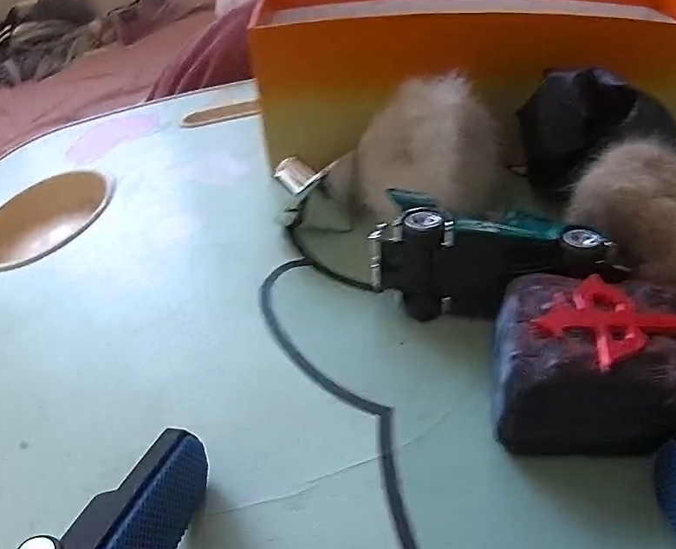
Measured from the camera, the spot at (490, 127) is 168 mm away.
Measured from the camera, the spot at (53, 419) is 140 mm away.
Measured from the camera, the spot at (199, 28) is 1182 mm away.
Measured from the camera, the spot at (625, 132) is 148 mm away.
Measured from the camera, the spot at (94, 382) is 150 mm away.
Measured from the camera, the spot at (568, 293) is 113 mm away.
